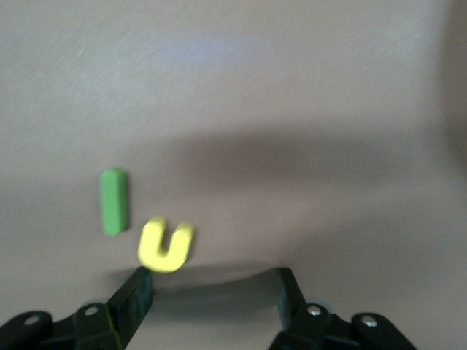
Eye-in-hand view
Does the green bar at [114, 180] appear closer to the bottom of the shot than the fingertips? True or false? false
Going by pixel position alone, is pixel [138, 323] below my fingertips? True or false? true
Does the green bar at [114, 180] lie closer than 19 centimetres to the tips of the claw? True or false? true
